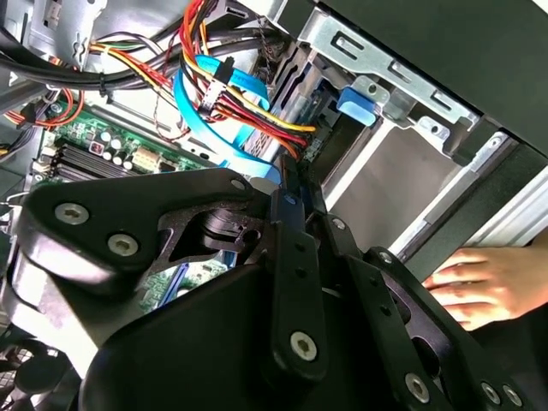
If you stretched a string from the point at <83, 298> straight to the point at <446, 271>, how long would it be (cm)?
Answer: Approximately 41.0 cm
Estimate the distance between the camera and the point at <432, 268>. (Unit: cm)
Answer: Approximately 17.4 cm
I'm trying to figure out if the point at <95, 163> or the point at <83, 298> is closer to the camera. Which?
Answer: The point at <83, 298>
Need depth of the point at <446, 271> from the camera. (Unit: cm)
Answer: Approximately 39.3 cm
